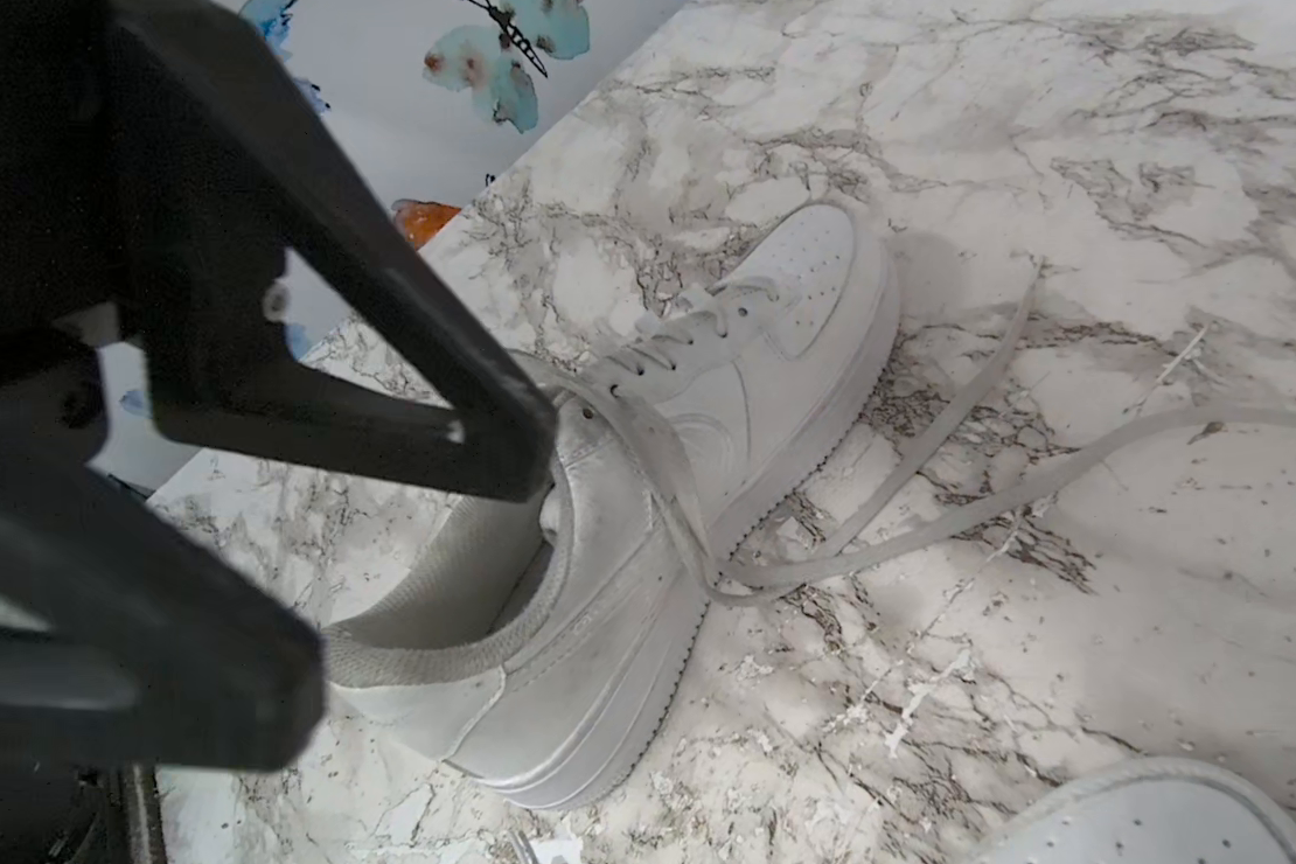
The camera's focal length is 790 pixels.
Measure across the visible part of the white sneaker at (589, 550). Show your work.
Physical size ≈ 26.2 cm
Endpoints: (435, 758), (843, 210)
Apparent size = √((843 - 435)² + (758 - 210)²) = 683 px
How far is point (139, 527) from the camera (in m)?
0.071
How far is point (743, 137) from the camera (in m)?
0.504
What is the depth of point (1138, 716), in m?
0.247
